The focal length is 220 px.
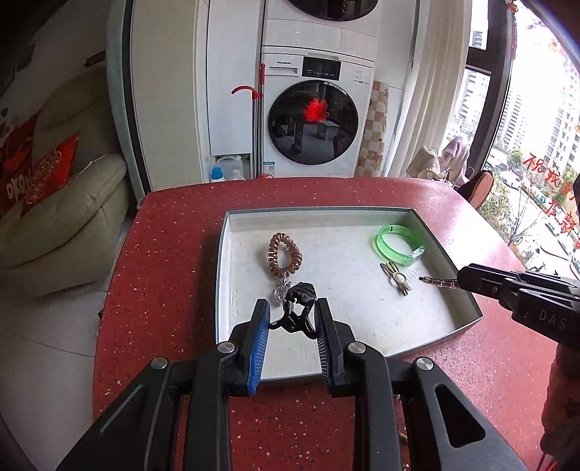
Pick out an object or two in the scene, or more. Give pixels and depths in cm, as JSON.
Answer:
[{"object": "white tray", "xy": [466, 319], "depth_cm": 21.0}]

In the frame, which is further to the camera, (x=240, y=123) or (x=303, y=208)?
(x=240, y=123)

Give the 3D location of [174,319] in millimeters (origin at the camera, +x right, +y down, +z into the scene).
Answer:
(-127, 77, 208)

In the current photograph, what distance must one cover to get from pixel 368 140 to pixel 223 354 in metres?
1.431

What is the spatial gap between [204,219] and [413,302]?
0.316m

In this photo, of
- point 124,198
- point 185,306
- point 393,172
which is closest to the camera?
point 185,306

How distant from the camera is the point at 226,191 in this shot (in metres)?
0.384

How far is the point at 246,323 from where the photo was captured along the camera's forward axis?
0.326 ft

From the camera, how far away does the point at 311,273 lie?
262 millimetres

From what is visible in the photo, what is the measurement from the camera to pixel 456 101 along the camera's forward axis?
69.2 cm

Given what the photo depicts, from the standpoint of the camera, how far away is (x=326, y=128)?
107.7cm

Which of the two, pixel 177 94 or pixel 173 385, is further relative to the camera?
pixel 177 94

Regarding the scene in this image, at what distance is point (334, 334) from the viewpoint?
0.290 ft

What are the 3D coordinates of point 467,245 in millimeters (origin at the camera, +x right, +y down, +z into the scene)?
(334, -4, 331)

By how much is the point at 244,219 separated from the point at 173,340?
17.8cm

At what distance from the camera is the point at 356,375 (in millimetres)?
68

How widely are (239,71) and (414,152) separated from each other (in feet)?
3.329

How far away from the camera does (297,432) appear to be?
14.1 centimetres
